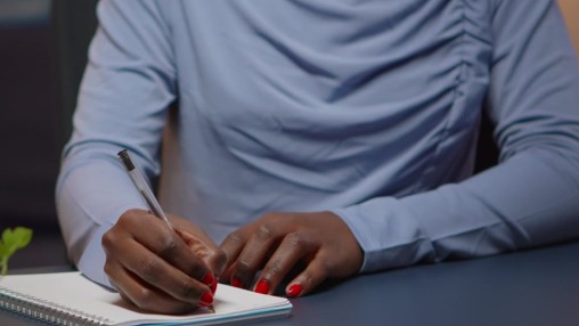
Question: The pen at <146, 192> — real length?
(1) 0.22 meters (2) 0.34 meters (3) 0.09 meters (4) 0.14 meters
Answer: (4)

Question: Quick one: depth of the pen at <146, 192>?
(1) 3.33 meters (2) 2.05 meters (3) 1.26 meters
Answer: (3)

